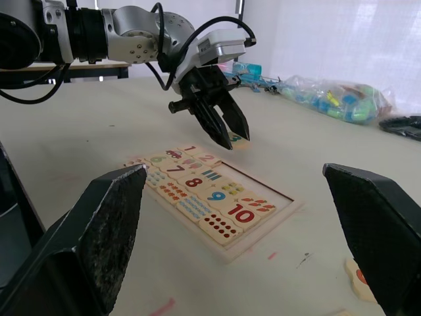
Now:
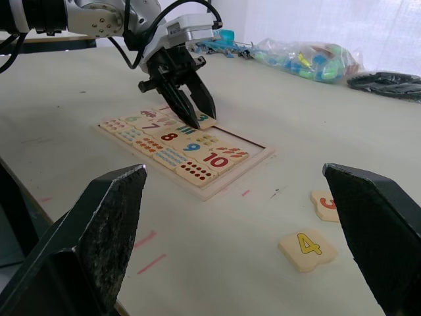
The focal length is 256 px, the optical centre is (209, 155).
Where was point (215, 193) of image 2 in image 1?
[239, 254]
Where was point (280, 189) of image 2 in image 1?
[310, 253]
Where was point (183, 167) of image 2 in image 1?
[207, 220]
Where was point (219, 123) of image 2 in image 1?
[246, 168]
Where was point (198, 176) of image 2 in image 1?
[223, 233]
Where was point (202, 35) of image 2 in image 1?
moved
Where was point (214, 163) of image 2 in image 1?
[239, 217]
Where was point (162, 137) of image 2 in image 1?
[187, 183]
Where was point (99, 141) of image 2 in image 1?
hidden
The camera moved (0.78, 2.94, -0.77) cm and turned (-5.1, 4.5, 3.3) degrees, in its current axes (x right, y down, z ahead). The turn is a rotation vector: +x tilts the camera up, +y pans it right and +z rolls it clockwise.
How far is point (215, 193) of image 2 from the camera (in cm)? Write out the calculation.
Same point in image 1: (239, 254)
Lens distortion: small
Without the rotation = (239, 254) rotated by (5.1, -4.5, -3.3) degrees = (223, 227)
Disparity in y = 227 - 193 = 34 px
Pixels from centre = 227 - 155 = 72 px
Depth = (focal length × move down - pixels from centre × move ahead) / disparity = (256 × 2.94 - 72 × (-0.77)) / 34 = (752.64 - (-55.44)) / 34 = 808.08 / 34 = 23.8 cm
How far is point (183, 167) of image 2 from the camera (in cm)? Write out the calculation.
Same point in image 1: (207, 220)
Lens distortion: small
Without the rotation = (207, 220) rotated by (5.1, -4.5, -3.3) degrees = (190, 197)
Disparity in y = 197 - 167 = 30 px
Pixels from centre = 197 - 155 = 42 px
Depth = (focal length × move down - pixels from centre × move ahead) / disparity = (256 × 2.94 - 42 × (-0.77)) / 30 = (752.64 - (-32.34)) / 30 = 784.98 / 30 = 26.2 cm
